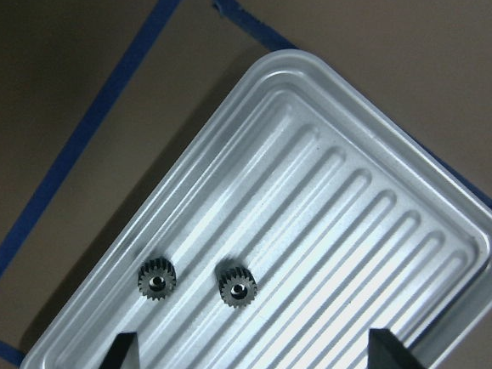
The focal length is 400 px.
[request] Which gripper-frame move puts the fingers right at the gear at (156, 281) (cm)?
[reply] Left: 4.9 centimeters / up: 0.3 centimeters / forward: 6.6 centimeters.
